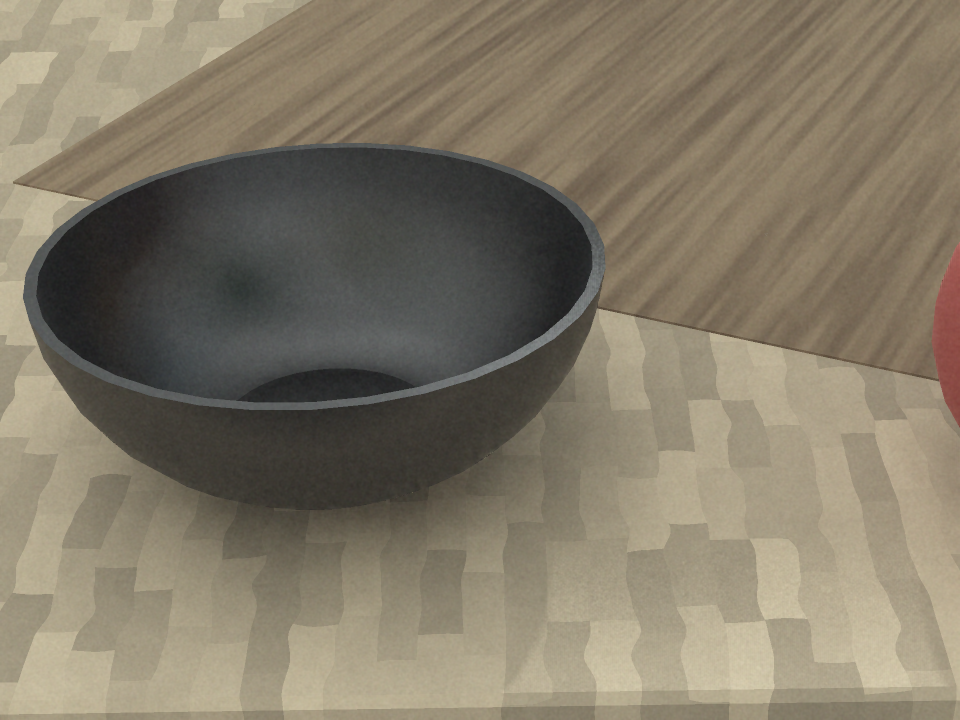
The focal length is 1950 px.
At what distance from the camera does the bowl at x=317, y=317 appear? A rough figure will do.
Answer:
~51 centimetres
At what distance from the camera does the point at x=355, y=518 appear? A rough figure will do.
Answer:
~45 centimetres
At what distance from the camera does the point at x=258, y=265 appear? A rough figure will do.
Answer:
~51 centimetres
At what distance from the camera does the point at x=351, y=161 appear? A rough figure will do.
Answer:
~51 centimetres
